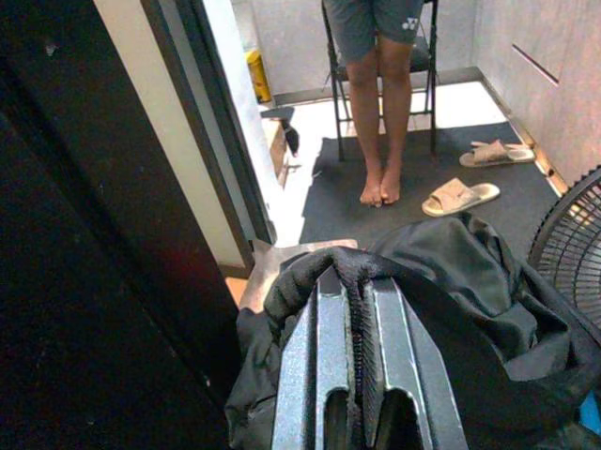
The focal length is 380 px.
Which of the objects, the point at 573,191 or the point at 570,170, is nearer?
the point at 573,191

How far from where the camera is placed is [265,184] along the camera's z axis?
1.279 metres

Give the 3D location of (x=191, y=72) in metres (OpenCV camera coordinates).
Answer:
(-0.271, -0.374, 0.925)

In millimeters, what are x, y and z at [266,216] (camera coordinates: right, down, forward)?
(-121, -35, 1264)

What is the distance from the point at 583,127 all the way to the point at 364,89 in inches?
26.79

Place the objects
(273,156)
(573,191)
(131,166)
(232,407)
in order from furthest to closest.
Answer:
(273,156), (573,191), (232,407), (131,166)

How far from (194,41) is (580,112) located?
1.127 m

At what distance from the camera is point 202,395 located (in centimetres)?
32.3

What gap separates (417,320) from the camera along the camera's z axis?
7.9 cm

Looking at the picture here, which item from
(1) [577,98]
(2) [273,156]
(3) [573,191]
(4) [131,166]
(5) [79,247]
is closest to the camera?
(5) [79,247]

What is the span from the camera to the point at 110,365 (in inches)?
9.05

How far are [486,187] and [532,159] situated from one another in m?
0.286

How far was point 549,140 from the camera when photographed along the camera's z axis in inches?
53.80

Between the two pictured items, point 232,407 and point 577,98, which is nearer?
point 232,407

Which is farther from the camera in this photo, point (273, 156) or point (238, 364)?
point (273, 156)

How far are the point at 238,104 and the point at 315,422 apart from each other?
1.122m

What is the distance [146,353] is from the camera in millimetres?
259

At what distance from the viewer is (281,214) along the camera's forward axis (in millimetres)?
1425

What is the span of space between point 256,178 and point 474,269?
902 mm

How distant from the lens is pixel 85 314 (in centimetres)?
21.5

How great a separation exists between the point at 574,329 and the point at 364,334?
0.330 meters

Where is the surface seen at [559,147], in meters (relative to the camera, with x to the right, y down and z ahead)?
(0.875, -0.271, 1.300)

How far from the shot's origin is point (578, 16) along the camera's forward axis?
3.662 feet
